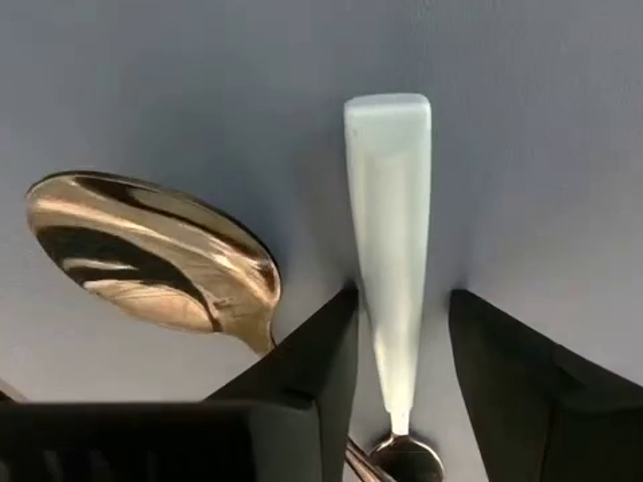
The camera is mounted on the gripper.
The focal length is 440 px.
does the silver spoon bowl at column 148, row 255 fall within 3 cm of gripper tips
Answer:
no
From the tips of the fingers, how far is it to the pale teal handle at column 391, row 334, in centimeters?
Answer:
0.9 cm
